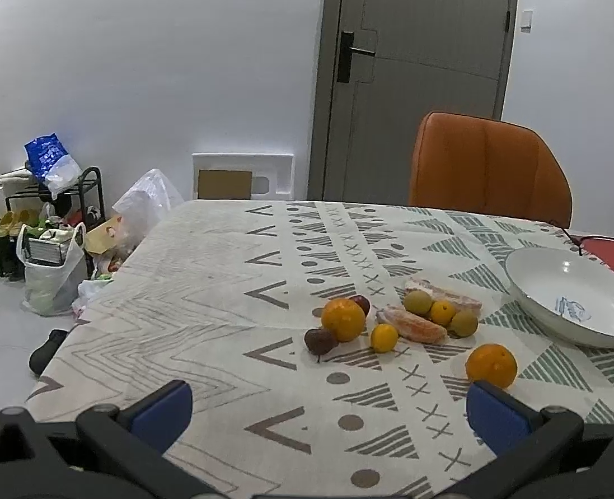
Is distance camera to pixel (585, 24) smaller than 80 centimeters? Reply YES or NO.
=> NO
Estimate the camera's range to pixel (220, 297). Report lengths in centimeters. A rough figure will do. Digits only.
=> 41
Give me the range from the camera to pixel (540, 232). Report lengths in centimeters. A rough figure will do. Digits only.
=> 68
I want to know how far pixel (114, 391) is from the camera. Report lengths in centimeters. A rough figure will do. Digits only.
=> 28
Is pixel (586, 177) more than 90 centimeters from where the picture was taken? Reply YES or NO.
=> YES
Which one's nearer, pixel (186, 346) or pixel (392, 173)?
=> pixel (186, 346)
